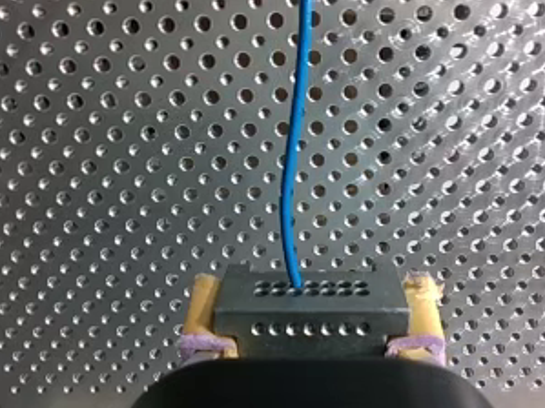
- Now find how far the perforated table seen at column 509, row 164 is from the spot at column 394, row 195.
- The distance is about 6.9 centimetres.
- Distance of the spot at column 451, row 297 from the lens?
- Roughly 35.5 centimetres from the viewpoint.
- Let me know the depth of the perforated table seen at column 509, row 164.
- About 31.8 centimetres from the camera.
- From this vantage point, how far off is the spot at column 137, row 254?
- 37.0 centimetres, roughly.
- how far away is the spot at column 380, row 37 from the camera in this shot
- Roughly 29.9 centimetres.
- Let me know whether the spot at column 394, row 195 is farther from the camera than 21 centimetres. Write 1 for yes and 0 for no.
- 1
- Range to the spot at column 350, row 252?
- I'd estimate 35.2 centimetres.
